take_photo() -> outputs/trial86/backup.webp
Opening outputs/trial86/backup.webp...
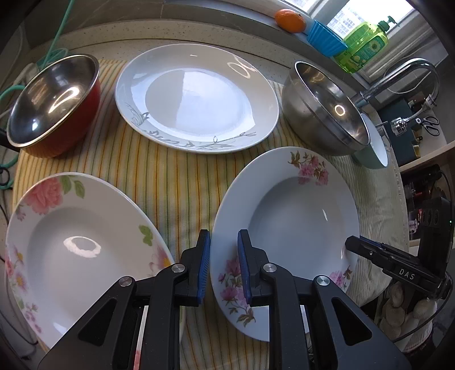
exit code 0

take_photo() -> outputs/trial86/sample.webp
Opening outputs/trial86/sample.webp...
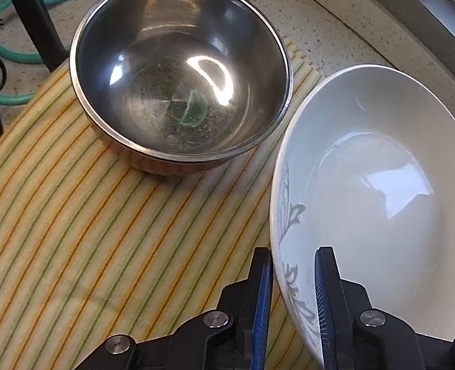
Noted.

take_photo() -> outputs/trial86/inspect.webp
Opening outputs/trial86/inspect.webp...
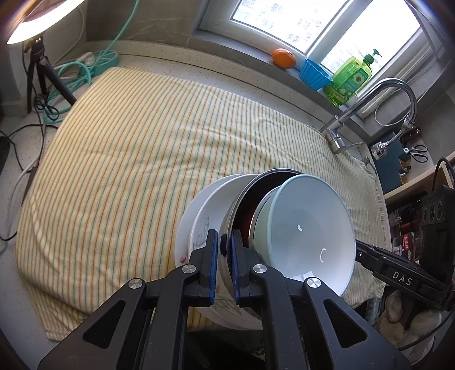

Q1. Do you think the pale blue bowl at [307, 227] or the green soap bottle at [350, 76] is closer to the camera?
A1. The pale blue bowl

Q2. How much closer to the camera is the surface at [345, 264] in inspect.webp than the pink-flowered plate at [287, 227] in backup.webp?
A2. 4.3 cm

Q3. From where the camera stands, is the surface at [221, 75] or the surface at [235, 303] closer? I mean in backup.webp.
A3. The surface at [235, 303]

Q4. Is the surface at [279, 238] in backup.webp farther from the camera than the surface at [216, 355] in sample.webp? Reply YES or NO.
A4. YES

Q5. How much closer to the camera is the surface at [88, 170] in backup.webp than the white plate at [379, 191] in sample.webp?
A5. 4.8 cm

